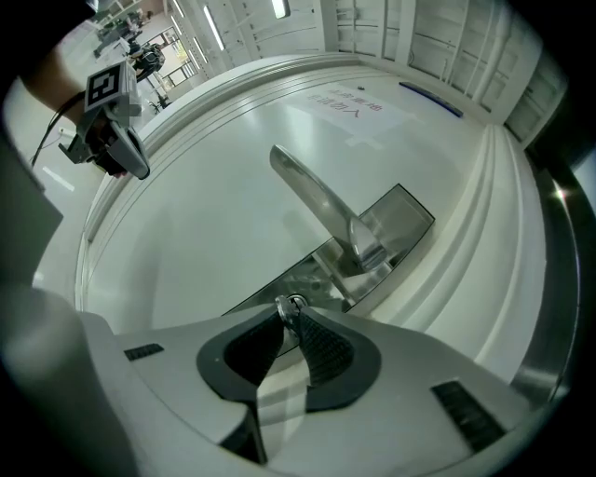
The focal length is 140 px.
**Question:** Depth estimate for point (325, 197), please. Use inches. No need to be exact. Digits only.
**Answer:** 4

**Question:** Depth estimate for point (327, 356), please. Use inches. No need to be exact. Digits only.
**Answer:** 3

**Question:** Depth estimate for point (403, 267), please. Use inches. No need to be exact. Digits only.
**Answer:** 5

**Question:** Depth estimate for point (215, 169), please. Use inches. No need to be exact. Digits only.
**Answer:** 9

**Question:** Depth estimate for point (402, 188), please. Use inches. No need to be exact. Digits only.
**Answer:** 6

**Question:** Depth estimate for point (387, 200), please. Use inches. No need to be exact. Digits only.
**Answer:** 6

